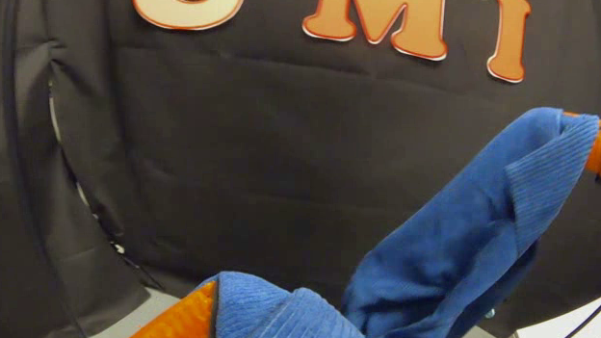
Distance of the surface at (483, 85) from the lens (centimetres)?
About 62.9 cm.
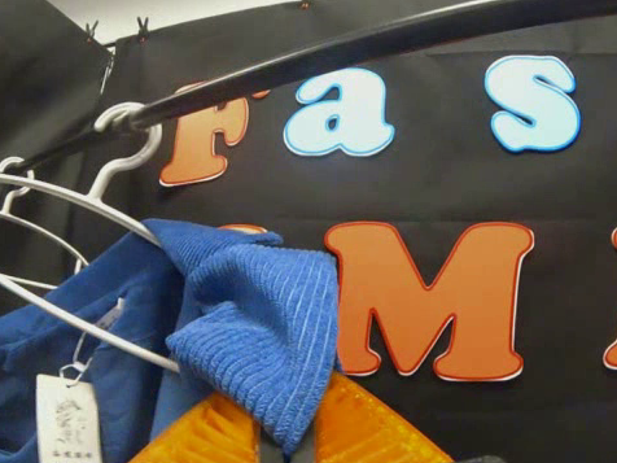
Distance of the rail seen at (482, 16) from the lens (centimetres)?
About 15.3 cm.
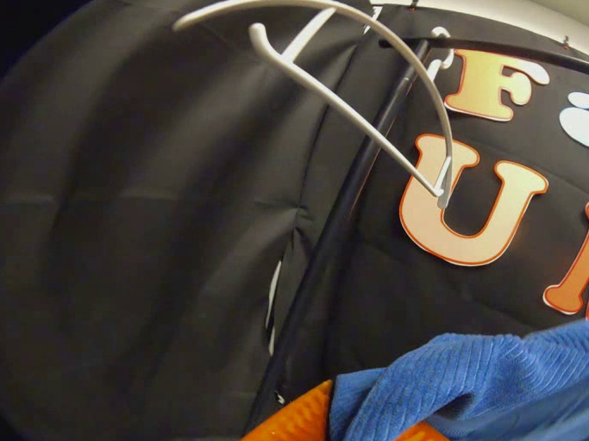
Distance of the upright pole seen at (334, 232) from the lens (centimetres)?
About 25.6 cm.
